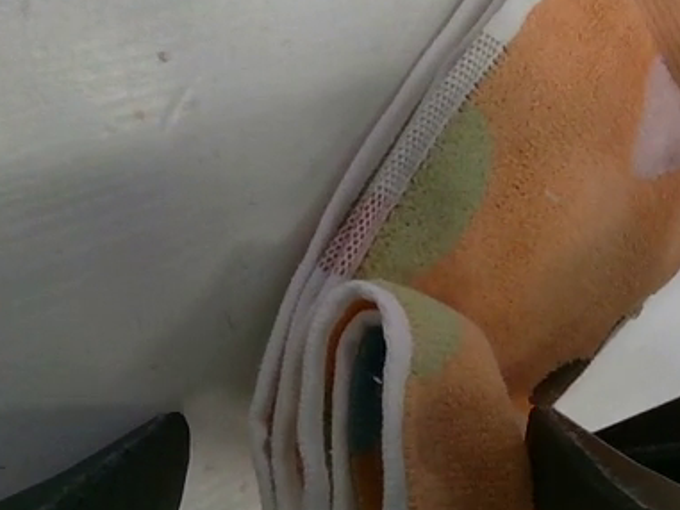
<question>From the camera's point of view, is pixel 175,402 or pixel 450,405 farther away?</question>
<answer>Pixel 175,402.</answer>
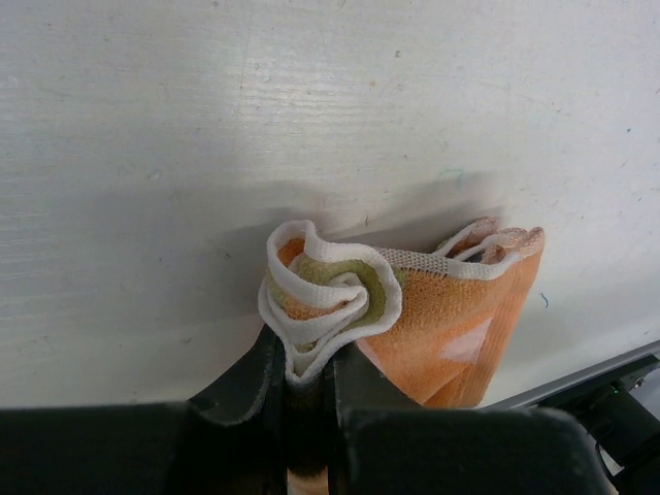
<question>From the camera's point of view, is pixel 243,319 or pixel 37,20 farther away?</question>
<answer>Pixel 243,319.</answer>
